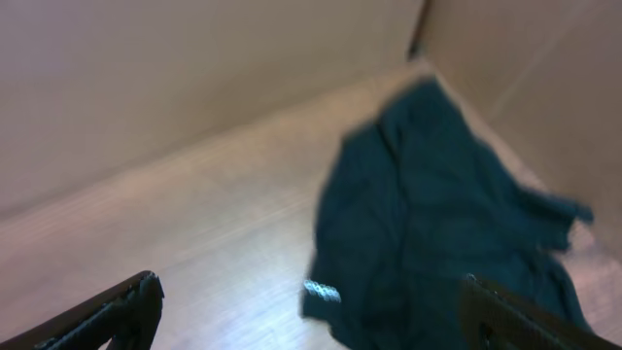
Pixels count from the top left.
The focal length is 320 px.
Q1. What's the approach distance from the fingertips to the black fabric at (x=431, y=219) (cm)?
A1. ~26.4 cm.

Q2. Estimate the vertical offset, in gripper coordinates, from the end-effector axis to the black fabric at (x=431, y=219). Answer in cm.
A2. 14.4 cm down.

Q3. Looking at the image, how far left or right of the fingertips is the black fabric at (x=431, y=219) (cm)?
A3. 15.2 cm right.

